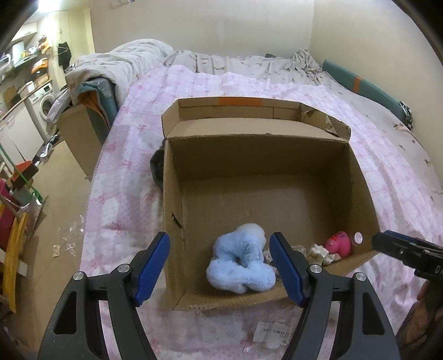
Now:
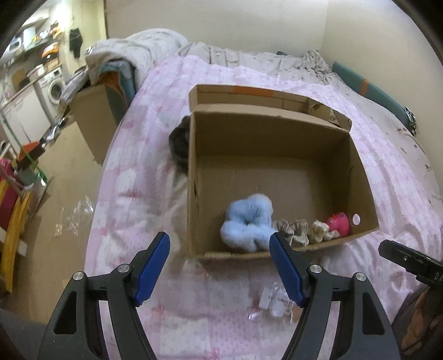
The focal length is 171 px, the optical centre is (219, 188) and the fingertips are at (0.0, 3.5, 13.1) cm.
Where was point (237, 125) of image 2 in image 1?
[220, 148]
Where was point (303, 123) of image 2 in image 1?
[295, 139]
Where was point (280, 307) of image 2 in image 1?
[276, 339]
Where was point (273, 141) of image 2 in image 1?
[263, 161]
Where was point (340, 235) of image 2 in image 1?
[341, 258]
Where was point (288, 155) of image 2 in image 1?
[282, 172]
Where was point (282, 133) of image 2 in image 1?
[273, 152]
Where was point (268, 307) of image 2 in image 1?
[263, 340]
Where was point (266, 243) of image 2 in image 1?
[256, 284]
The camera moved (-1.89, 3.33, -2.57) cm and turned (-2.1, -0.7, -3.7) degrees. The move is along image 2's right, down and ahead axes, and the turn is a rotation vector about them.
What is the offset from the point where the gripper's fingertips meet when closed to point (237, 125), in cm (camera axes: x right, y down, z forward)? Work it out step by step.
Match in image 1: (220, 148)
Lens distortion: too large to triangulate
Depth by eye ≈ 23.7 cm
Right of the camera ≈ 2.6 cm
Down from the camera ≈ -9.2 cm
Offset = (right, down, depth) − fingertips = (2.6, -9.2, 23.7) − (0.0, 3.5, 13.1) = (2.6, -12.7, 10.6) cm
If I closed now, would that point be between the fingertips? no
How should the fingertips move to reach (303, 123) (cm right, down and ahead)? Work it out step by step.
Match in image 1: (295, 139)
Lens distortion: too large to triangulate
Depth by eye ≈ 22.9 cm
Right of the camera ≈ 13.0 cm
Down from the camera ≈ -10.0 cm
Offset = (right, down, depth) − fingertips = (13.0, -10.0, 22.9) − (0.0, 3.5, 13.1) = (13.0, -13.5, 9.8) cm
If I closed now, would that point be between the fingertips? no
